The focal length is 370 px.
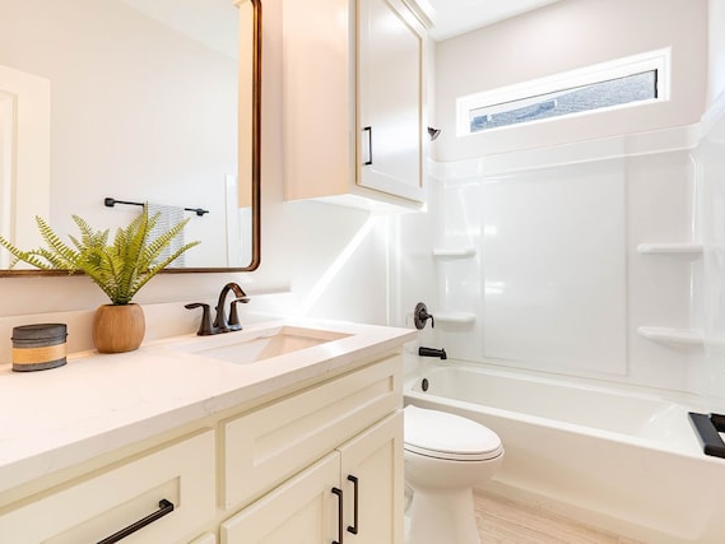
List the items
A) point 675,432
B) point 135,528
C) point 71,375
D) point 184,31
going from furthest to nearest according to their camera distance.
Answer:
1. point 675,432
2. point 184,31
3. point 71,375
4. point 135,528

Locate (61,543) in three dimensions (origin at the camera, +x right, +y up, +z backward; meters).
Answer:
(-0.37, -0.33, -0.46)

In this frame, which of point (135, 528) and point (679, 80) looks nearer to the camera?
point (135, 528)

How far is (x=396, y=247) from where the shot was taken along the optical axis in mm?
2257

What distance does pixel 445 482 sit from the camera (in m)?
1.41

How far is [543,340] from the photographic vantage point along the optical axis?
94.5 inches

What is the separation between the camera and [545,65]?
7.86 feet

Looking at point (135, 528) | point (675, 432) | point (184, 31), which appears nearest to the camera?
point (135, 528)

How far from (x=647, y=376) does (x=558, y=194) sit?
118 centimetres

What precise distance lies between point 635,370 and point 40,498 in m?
2.60

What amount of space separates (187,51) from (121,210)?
587 mm

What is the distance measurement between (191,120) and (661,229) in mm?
2434

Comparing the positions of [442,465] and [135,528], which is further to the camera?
[442,465]

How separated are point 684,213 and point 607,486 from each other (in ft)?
4.94

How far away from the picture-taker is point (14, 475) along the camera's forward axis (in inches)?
15.9

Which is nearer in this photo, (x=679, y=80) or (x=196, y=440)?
(x=196, y=440)

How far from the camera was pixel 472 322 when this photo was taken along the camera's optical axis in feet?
8.66

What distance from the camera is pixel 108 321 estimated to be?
2.98 ft

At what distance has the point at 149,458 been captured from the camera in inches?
20.9

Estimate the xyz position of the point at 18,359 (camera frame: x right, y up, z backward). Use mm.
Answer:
(-691, -177, -748)

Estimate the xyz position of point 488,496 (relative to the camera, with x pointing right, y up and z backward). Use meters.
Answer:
(0.64, -1.14, -1.88)

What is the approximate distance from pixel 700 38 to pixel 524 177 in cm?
108

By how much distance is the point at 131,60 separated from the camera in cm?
107
